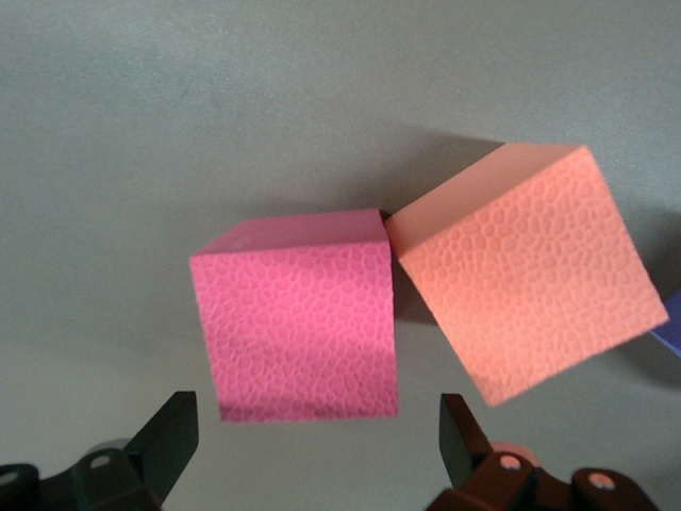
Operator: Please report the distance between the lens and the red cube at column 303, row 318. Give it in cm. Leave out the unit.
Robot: 12.6
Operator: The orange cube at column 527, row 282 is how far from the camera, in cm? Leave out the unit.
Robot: 12.0
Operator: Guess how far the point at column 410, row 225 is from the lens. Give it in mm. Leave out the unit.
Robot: 146
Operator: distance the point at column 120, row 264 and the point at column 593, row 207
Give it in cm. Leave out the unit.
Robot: 18.9
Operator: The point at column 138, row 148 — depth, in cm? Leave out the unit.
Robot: 17.5
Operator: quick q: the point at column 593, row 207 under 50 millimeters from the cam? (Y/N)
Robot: N
